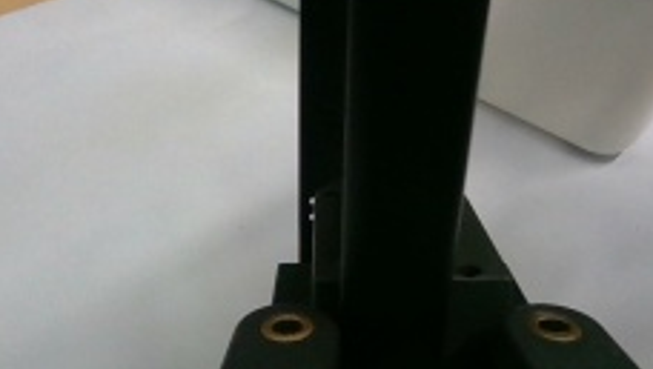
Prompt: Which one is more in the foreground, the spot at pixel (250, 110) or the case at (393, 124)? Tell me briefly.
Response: I'd say the case at (393, 124).

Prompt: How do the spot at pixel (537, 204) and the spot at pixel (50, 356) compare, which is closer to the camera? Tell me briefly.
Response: The spot at pixel (50, 356) is closer.

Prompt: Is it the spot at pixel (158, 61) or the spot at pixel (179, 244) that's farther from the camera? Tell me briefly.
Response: The farther one is the spot at pixel (158, 61).

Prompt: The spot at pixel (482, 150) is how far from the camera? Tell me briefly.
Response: 0.323 meters from the camera.

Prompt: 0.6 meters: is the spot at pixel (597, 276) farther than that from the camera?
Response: no

